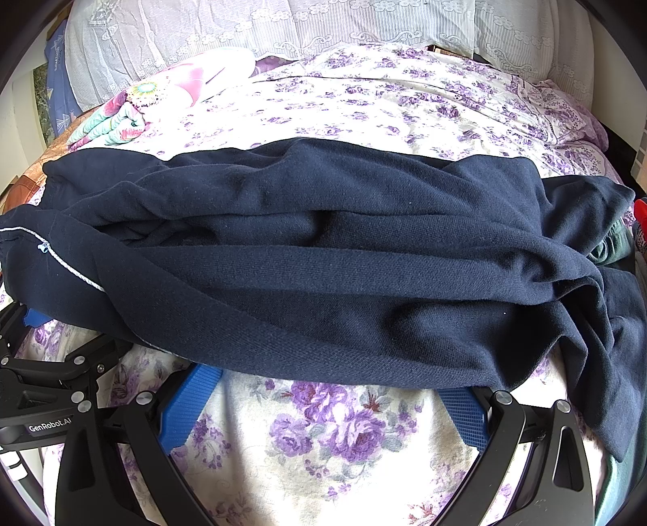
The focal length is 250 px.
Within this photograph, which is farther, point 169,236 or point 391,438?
point 169,236

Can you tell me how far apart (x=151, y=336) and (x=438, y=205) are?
0.122 metres

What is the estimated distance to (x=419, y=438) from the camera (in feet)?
0.268

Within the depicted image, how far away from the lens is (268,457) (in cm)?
7.8

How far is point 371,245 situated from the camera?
0.094 m

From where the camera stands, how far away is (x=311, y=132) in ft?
0.847

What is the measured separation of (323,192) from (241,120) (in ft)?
1.044

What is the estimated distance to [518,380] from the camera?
3.06 inches

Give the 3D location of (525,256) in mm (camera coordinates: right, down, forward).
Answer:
(91, -4, 86)

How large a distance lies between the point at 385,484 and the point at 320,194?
0.124 metres

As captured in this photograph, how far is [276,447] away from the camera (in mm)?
81

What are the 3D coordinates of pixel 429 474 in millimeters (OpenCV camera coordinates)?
(46, 89, 70)

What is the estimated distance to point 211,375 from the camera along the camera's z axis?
0.091 m

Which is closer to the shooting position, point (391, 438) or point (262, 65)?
point (391, 438)

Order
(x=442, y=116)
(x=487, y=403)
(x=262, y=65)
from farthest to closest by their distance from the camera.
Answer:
(x=262, y=65) → (x=442, y=116) → (x=487, y=403)

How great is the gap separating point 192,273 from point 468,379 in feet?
0.368

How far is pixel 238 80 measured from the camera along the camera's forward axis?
1.683 feet

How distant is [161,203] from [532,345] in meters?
0.194

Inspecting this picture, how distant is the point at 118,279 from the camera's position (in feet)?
0.252

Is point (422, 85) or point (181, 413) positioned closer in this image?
point (181, 413)

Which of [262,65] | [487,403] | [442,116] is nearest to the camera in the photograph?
[487,403]

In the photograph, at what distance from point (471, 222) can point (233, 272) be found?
0.096 m

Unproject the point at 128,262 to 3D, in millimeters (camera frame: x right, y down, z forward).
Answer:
(-82, -2, 82)
